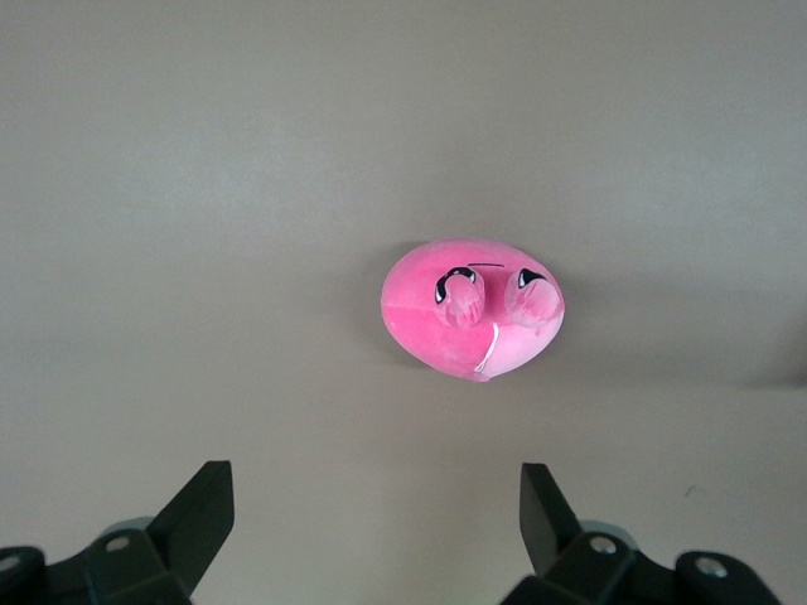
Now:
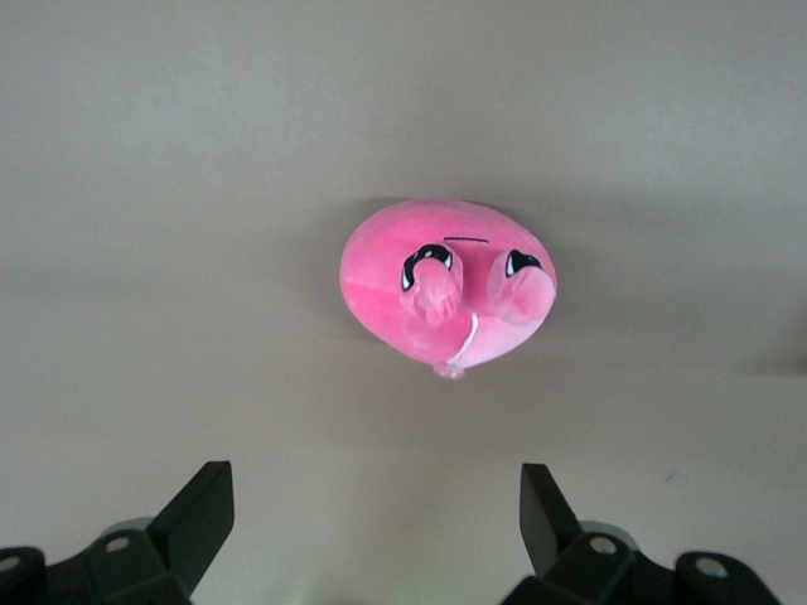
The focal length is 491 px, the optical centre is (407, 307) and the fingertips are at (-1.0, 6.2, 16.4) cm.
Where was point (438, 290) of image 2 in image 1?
[465, 297]
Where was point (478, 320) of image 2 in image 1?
[499, 329]
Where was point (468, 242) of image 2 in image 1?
[487, 267]
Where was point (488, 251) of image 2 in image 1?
[504, 272]
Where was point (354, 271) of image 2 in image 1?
[394, 297]
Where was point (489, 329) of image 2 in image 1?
[509, 337]
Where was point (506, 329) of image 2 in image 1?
[523, 335]
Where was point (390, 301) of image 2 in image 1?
[425, 317]
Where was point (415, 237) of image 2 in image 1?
[444, 265]
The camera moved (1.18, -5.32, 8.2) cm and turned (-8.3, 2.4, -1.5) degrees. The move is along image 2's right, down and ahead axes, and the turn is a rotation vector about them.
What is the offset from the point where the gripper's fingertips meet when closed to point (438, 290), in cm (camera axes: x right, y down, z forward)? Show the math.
Same point in image 1: (465, 297)
Lens distortion: small
Without the rotation = (465, 297) rotated by (8.3, -2.4, 1.5) degrees = (446, 227)
Parallax in y = 227 - 290 = -63 px
Pixels from centre = 227 - 307 = -80 px
Depth = (focal length * move down - pixels from centre * move ahead) / parallax = (491 * (-5.32) - (-80) * 8.2) / (-63) = (-2612.12 - (-656)) / (-63) = -1956.12 / (-63) = 31.0 cm
Right of the camera = (x - centre x) * depth / focal length = (438 - 407) * 31.0 / 491 = 2.0 cm
Down from the camera = (y - centre y) * depth / focal length = (290 - 307) * 31.0 / 491 = -1.1 cm
From the fingertips = (right, down, depth) - fingertips = (2.0, -1.1, 31.0) - (-1.0, 6.2, 16.4) = (3.0, -7.3, 14.6) cm
If I closed now, would that point be between the fingertips? no
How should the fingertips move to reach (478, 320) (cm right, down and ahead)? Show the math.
Same point in image 1: (499, 329)
Lens distortion: small
Without the rotation = (499, 329) rotated by (8.3, -2.4, 1.5) degrees = (478, 260)
Parallax in y = 260 - 320 = -60 px
Pixels from centre = 260 - 307 = -47 px
Depth = (focal length * move down - pixels from centre * move ahead) / parallax = (491 * (-5.32) - (-47) * 8.2) / (-60) = (-2612.12 - (-385.4)) / (-60) = -2226.72 / (-60) = 37.1 cm
Right of the camera = (x - centre x) * depth / focal length = (478 - 407) * 37.1 / 491 = 5.4 cm
Down from the camera = (y - centre y) * depth / focal length = (320 - 307) * 37.1 / 491 = 1.0 cm
From the fingertips = (right, down, depth) - fingertips = (5.4, 1.0, 37.1) - (-1.0, 6.2, 16.4) = (6.4, -5.2, 20.7) cm
If I closed now, would that point be between the fingertips? no
